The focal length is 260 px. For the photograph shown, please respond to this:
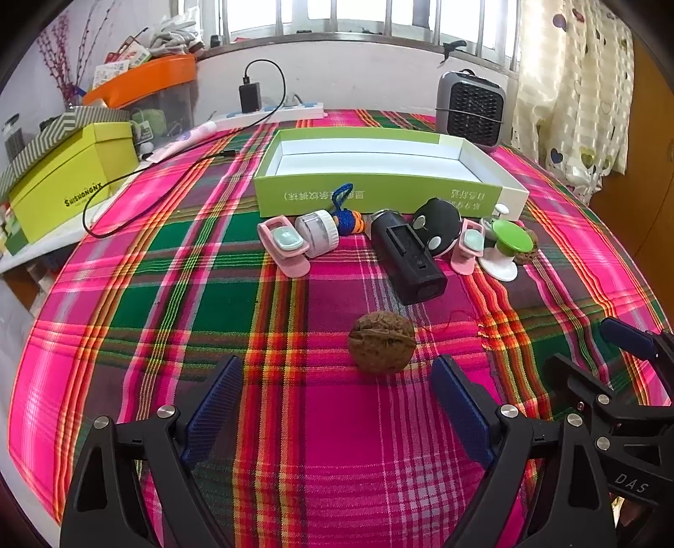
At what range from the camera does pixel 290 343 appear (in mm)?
127

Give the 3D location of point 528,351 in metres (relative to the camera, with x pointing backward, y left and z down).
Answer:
(-0.117, -0.111, 0.038)

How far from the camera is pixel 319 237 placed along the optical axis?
0.497ft

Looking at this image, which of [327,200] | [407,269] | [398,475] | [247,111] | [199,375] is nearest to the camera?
[398,475]

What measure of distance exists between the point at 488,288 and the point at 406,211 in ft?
0.295

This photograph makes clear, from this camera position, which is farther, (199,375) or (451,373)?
(199,375)

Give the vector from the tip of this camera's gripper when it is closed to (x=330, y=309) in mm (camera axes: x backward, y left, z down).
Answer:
(-10, 4, -22)

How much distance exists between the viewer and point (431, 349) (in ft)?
0.405

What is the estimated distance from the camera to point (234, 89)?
498mm

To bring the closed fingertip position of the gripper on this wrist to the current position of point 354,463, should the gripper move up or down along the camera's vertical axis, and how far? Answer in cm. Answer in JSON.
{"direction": "down", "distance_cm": 3.7}

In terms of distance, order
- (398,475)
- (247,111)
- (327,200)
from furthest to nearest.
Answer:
1. (247,111)
2. (327,200)
3. (398,475)

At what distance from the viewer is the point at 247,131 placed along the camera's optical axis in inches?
15.66

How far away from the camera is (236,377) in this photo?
10.3cm

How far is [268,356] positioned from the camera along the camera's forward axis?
0.121 metres

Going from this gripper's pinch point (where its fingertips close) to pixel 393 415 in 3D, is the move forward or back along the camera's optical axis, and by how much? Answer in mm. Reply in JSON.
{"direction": "back", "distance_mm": 29}

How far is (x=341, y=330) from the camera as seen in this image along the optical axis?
0.132 m

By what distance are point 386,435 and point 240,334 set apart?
0.088m

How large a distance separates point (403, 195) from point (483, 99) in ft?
0.961

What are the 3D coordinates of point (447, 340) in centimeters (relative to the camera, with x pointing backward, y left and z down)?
(-12.6, -5.8, 2.9)

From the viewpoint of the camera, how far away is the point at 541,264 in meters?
0.169

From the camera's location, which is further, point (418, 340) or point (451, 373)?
point (418, 340)

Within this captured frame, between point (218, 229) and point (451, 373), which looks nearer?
point (451, 373)

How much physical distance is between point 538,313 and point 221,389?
0.615 ft

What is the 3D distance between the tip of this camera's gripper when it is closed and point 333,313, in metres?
0.022

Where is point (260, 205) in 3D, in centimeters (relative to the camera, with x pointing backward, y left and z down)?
(-18.8, 5.9, -6.3)

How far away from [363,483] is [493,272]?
0.500 ft

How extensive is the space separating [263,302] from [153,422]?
0.093 m
